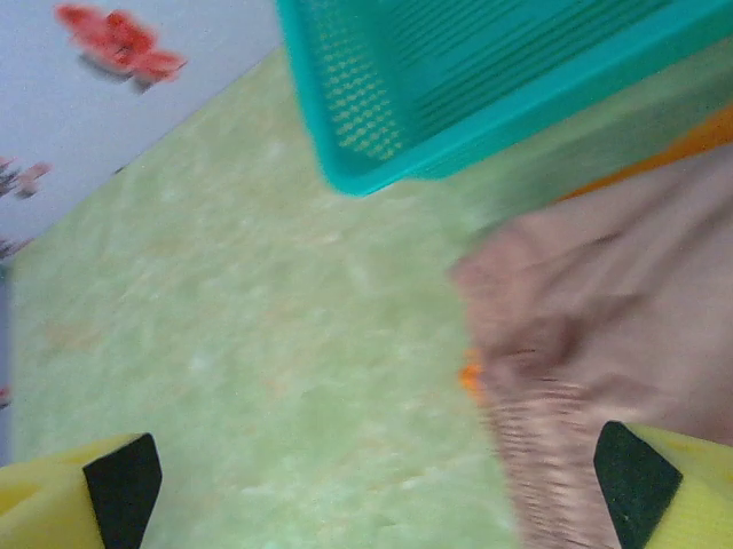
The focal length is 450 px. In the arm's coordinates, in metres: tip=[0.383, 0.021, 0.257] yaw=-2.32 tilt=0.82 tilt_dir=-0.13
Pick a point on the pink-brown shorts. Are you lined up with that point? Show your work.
Pink-brown shorts: at (624, 332)
Spot straight below the gripper: (527, 402)
Offset right in the picture ≈ 0.041 m
Offset up in the picture ≈ 0.029 m
Picture right, in the arm's axes = (cos(yaw), sin(yaw)) = (cos(-2.32), sin(-2.32)) = (-0.681, -0.732)
Picture up, in the arm's axes = (-sin(yaw), cos(yaw)) = (0.732, -0.681)
Move = offset right × picture right + offset up × picture up = 0.041 × (-0.681, -0.732) + 0.029 × (0.732, -0.681) = (-0.007, -0.050) m
New position = tip + move = (0.383, 0.021) + (-0.007, -0.050) = (0.376, -0.029) m
Length of the move = √((-0.007)² + (-0.050)²) = 0.050 m
Lined up (within 0.02 m)? 0.050 ≥ 0.02, so no
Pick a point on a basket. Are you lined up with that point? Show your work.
Basket: at (458, 80)
Spot straight below the gripper: (527, 402)
Offset right in the picture ≈ -0.056 m
Offset up in the picture ≈ 0.240 m
Picture right, in the arm's axes = (cos(yaw), sin(yaw)) = (cos(-2.32), sin(-2.32)) = (-0.681, -0.732)
Picture up, in the arm's axes = (-sin(yaw), cos(yaw)) = (0.732, -0.681)
Move = offset right × picture right + offset up × picture up = -0.056 × (-0.681, -0.732) + 0.240 × (0.732, -0.681) = (0.214, -0.122) m
New position = tip + move = (0.383, 0.021) + (0.214, -0.122) = (0.597, -0.101) m
Length of the move = √(0.214² + (-0.122)²) = 0.246 m
Lined up (within 0.02 m)? 0.246 ≥ 0.02, so no
